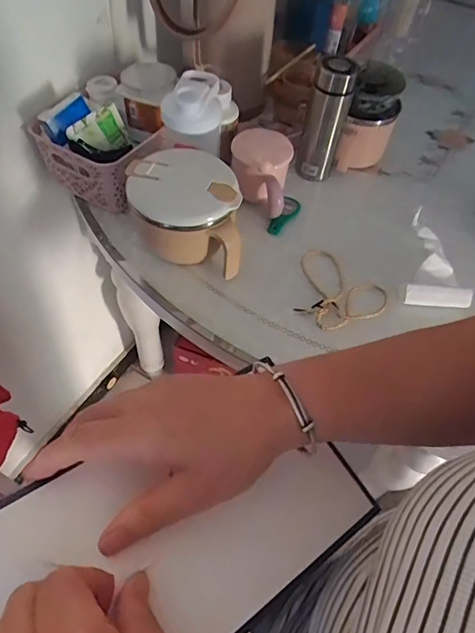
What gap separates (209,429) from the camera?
261 mm

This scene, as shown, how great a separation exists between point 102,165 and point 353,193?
1.656 ft

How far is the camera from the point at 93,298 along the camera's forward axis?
1.175 m

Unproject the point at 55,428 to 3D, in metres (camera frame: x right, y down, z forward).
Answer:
(-0.504, 0.310, 1.304)

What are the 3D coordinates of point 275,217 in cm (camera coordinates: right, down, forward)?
(6.6, -17.3, 81.1)

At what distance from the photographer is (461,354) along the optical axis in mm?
326

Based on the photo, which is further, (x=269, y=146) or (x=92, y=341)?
(x=92, y=341)

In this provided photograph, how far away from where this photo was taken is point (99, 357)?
1336 millimetres

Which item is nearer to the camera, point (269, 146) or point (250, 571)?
point (250, 571)

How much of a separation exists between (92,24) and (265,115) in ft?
1.405

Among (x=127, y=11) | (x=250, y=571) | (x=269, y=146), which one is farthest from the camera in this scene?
(x=127, y=11)

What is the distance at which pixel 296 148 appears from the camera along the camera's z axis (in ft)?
3.009

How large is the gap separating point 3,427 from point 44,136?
0.461 metres

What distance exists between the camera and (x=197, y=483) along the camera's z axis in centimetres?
26.4

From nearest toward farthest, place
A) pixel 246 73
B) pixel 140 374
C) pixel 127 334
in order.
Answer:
pixel 246 73, pixel 127 334, pixel 140 374

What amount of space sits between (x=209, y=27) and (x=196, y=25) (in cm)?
8.0

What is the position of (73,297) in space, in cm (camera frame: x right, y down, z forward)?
(-38.7, -4.5, 110.6)

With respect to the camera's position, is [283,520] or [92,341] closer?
[283,520]

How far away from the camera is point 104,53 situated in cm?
88.0

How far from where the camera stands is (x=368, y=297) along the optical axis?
2.348 feet

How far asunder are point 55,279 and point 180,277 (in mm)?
441

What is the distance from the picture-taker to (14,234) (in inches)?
34.31

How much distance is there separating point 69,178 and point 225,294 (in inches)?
13.58
